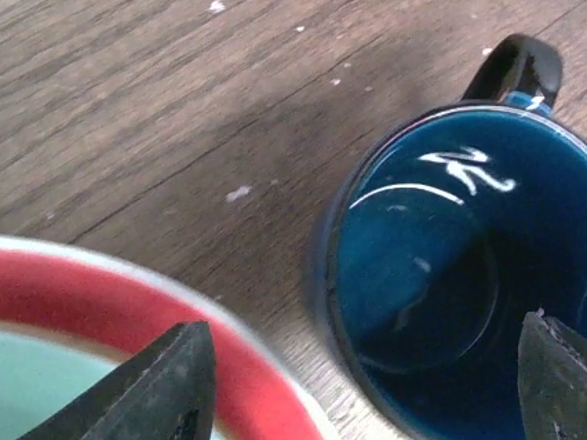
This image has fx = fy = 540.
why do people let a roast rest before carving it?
resting helps the meat hold onto its juices when you slice it.
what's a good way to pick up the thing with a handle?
grip the handle and keep it upright
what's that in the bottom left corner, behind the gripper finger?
it's part of a round dish or bowl with a red band and a pale green middle.
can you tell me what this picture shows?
a dark blue mug and part of a red and pale green round dish sit on a worn wooden surface, with two dark gripper fingers at the bottom edge.
find the forward offset of the mug at (x=496, y=275) from the fingertips along the gripper's axis
0.10m
